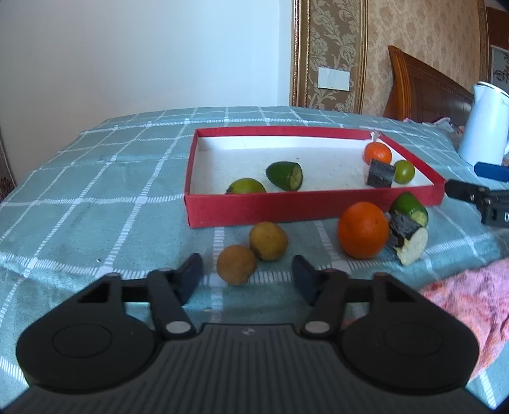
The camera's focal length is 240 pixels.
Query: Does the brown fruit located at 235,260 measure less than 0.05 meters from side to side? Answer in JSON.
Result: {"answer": true}
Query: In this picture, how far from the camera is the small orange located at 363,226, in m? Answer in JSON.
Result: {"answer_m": 0.153}
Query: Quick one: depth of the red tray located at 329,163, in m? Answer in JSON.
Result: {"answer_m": 0.316}
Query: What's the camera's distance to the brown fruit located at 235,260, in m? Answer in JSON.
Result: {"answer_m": 0.145}
